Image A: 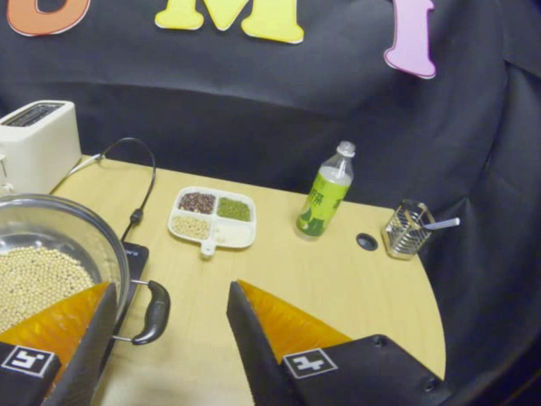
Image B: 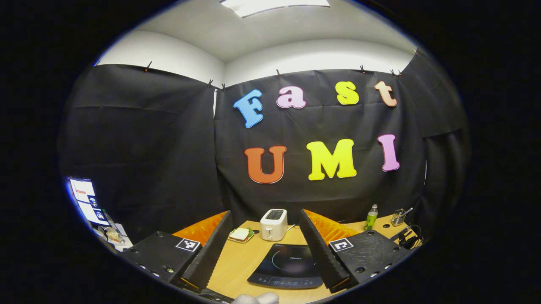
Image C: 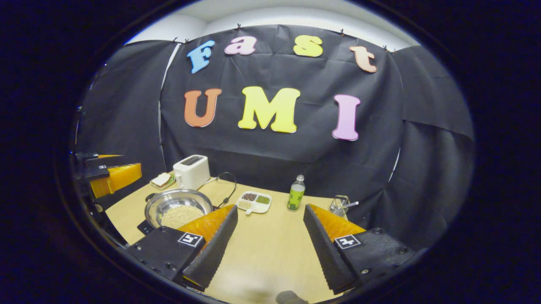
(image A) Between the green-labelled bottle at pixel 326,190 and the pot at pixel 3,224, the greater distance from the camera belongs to the green-labelled bottle.
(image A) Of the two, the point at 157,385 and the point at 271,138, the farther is the point at 271,138.
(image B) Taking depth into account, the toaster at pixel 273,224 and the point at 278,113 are 81.5 cm apart.
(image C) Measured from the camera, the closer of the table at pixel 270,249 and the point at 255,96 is the table at pixel 270,249.
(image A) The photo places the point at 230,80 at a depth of 58.4 cm.
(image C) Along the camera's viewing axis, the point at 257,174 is 85.9 cm out.
